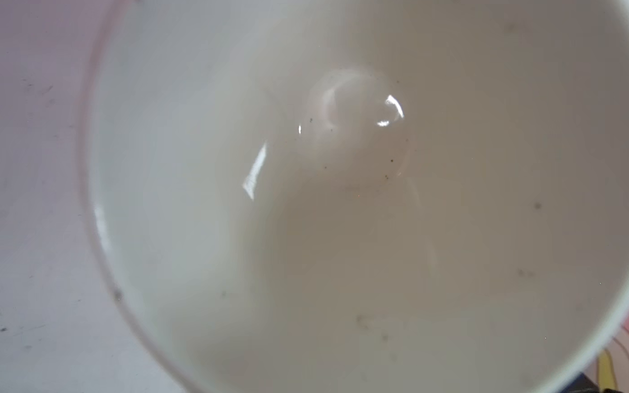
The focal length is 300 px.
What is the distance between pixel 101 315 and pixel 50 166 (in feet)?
0.394

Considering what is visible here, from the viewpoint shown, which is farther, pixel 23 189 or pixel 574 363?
pixel 23 189

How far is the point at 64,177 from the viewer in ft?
0.894

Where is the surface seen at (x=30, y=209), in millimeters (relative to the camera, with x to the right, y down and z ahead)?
(-212, 8, 256)

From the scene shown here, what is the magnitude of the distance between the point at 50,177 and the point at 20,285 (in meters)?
0.078

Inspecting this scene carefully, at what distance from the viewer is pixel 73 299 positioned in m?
0.250

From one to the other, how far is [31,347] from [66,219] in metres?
0.085

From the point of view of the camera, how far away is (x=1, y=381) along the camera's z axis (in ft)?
0.726

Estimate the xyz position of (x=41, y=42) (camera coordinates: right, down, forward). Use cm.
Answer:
(-24.3, -13.1, 29.8)

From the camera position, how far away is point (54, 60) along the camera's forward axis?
0.977 ft

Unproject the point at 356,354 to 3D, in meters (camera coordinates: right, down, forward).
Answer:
(0.011, 0.036, 0.074)

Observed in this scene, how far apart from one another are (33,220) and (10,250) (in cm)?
2.2

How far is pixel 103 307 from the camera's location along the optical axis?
10.10 inches

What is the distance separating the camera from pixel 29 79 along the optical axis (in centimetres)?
28.4

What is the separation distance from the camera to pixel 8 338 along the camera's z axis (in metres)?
0.229

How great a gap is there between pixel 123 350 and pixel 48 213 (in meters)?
0.115

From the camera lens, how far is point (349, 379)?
6.9 centimetres

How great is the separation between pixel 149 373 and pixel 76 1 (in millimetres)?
338

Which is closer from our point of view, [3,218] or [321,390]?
[321,390]

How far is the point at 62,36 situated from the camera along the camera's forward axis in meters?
0.308
